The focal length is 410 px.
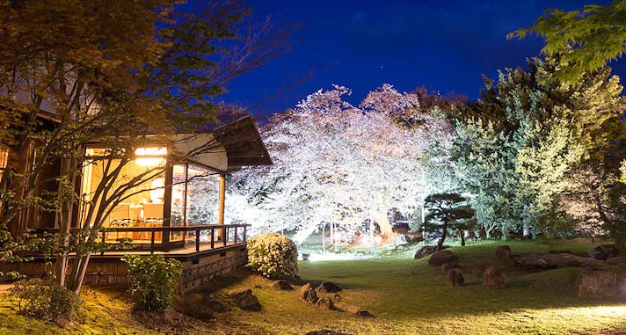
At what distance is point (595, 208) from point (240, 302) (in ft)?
40.3

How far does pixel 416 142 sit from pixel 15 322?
19.4 m

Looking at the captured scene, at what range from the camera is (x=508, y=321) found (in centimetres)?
707

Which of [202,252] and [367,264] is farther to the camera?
[367,264]

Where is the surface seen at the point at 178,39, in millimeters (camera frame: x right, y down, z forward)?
(-1764, -1689, 5482)

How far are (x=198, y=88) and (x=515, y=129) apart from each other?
18.7m

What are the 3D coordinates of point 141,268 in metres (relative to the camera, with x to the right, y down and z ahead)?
(-2.64, 1.56, 6.43)

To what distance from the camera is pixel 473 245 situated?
16.0 meters

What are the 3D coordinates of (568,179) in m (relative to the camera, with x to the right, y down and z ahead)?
(9.63, 0.47, 15.50)

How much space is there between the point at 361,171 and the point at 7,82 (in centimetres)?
1689

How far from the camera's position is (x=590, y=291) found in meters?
8.87

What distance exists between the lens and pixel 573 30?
14.6 feet

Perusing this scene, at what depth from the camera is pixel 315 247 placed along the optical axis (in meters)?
22.4

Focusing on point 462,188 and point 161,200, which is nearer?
point 161,200

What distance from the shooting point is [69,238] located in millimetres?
5510

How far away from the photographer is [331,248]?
71.5ft

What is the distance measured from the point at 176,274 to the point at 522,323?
5820 millimetres

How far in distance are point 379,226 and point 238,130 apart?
15822 mm

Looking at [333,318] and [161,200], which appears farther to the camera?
[161,200]

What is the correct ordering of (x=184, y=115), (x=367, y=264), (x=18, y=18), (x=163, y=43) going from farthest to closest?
1. (x=367, y=264)
2. (x=184, y=115)
3. (x=163, y=43)
4. (x=18, y=18)

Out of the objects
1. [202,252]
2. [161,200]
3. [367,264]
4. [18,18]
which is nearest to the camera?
[18,18]

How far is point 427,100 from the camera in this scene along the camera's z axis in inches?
1098

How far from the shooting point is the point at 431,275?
41.4 ft
